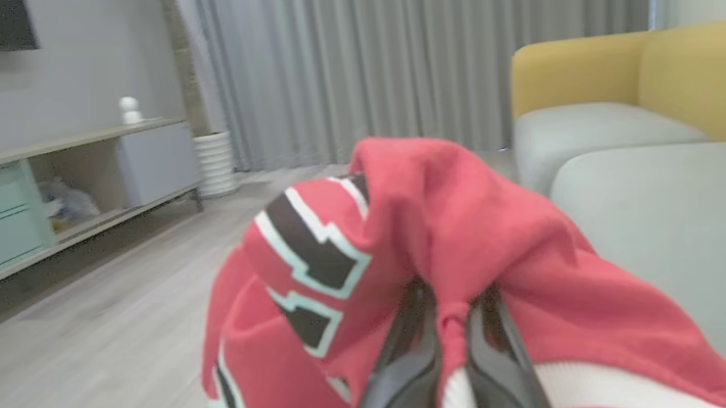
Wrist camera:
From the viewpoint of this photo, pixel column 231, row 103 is 3.74 m away.
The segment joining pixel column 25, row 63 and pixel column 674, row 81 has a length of 2.65 m.
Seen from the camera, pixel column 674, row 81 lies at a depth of 1.85 m.
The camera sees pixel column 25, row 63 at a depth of 2.33 m.
